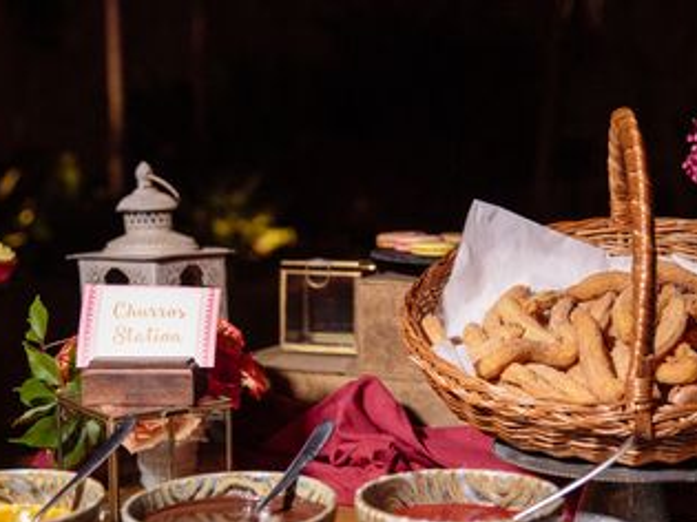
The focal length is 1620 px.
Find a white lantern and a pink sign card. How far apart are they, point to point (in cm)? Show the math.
White lantern: pixel (153, 244), depth ≈ 159.6 cm
Pink sign card: pixel (149, 324), depth ≈ 134.7 cm
Offset across the image ≈ 8.6 cm
Depth offset = 159.6 − 134.7 = 24.9 cm
Distance = √(offset across the image² + depth offset²) = √(8.6² + 24.9²) = 26.3 cm
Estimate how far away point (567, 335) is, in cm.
130.9
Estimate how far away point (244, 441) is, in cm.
164.7
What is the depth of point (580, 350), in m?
1.290
